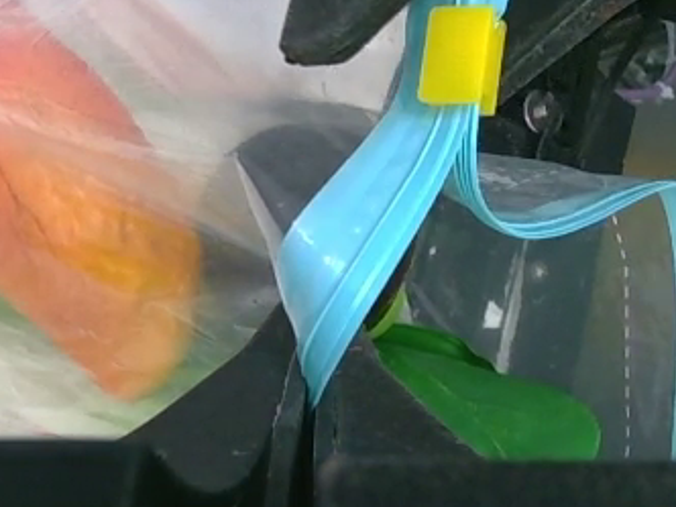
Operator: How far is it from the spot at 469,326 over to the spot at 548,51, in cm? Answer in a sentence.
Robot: The distance of the spot at 469,326 from the spot at 548,51 is about 33.9 centimetres.
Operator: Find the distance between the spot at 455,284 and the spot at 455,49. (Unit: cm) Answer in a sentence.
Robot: The segment joining the spot at 455,284 and the spot at 455,49 has a length of 34.6 centimetres.
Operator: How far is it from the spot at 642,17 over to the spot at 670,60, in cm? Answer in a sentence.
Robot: A straight line from the spot at 642,17 to the spot at 670,60 would be 11.7 centimetres long.
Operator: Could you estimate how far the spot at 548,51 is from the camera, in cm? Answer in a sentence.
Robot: The picture puts the spot at 548,51 at a depth of 12.7 centimetres.
